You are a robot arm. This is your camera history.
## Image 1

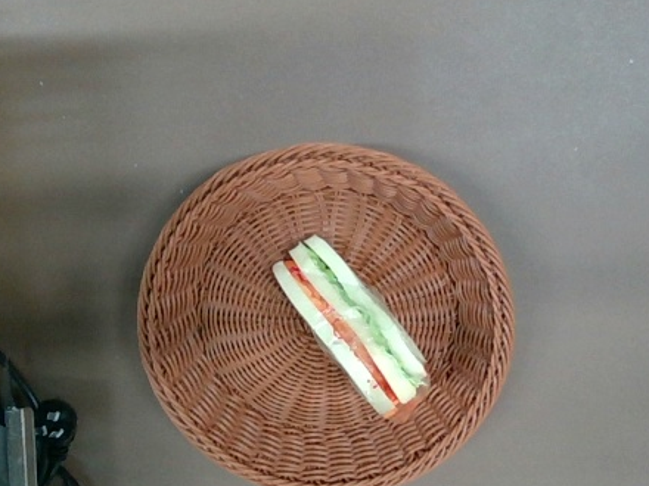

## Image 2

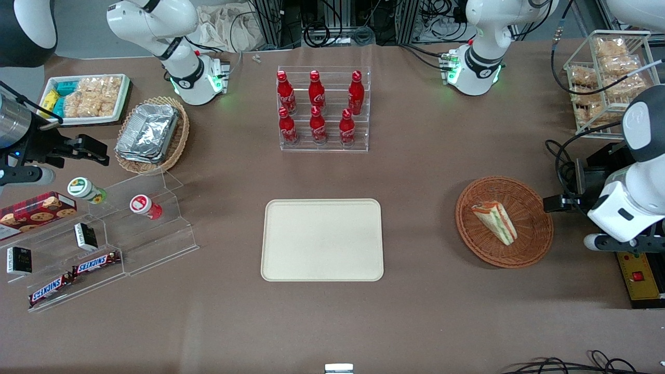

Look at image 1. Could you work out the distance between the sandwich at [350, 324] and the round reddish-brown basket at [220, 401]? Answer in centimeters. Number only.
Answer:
16.0
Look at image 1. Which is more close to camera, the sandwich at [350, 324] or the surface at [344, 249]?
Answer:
sandwich at [350, 324]
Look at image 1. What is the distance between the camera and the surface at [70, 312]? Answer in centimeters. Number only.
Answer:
50.5
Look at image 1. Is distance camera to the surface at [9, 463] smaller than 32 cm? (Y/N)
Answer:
N
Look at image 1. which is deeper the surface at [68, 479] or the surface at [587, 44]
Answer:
surface at [68, 479]
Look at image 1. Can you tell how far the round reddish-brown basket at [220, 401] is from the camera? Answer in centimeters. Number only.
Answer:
49.1
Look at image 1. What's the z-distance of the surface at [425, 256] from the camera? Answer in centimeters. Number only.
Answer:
46.6
